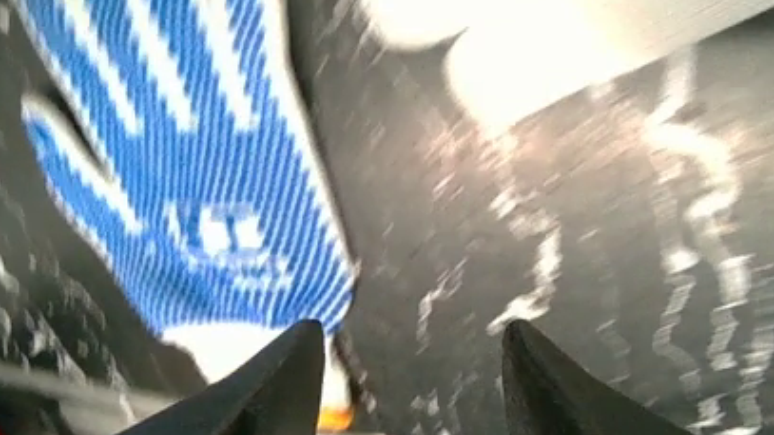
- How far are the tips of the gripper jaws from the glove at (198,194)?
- 15.6 centimetres
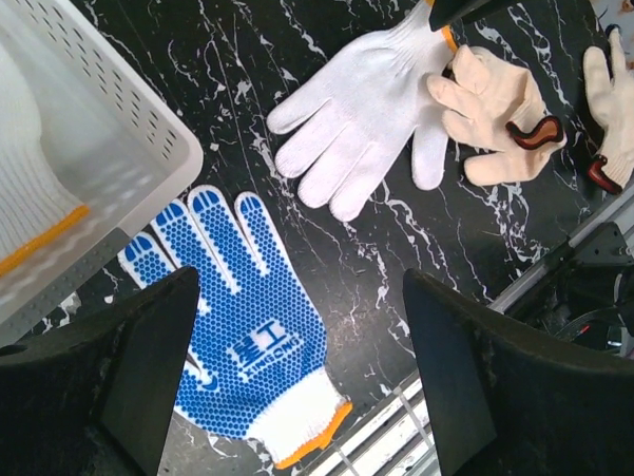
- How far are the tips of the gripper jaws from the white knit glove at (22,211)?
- 20.2 centimetres
